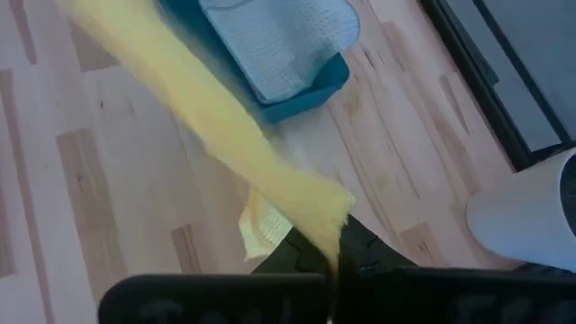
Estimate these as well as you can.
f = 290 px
[INFO] depth of the spot at (453, 136): 43.9 cm
[INFO] spatial distance the spot at (121, 230) to the light grey towel at (280, 36): 31.7 cm
[INFO] true distance the spot at (180, 129) to the spot at (264, 117): 10.7 cm
[INFO] depth of the light grey towel at (280, 36): 40.4 cm
[INFO] depth reading for the spot at (121, 230): 32.4 cm
